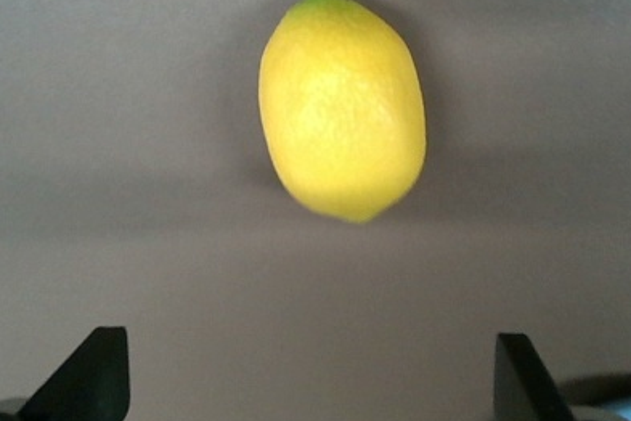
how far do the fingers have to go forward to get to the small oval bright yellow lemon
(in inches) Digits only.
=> 2.2
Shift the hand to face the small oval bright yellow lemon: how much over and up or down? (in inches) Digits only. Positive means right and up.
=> +0.2, +2.9
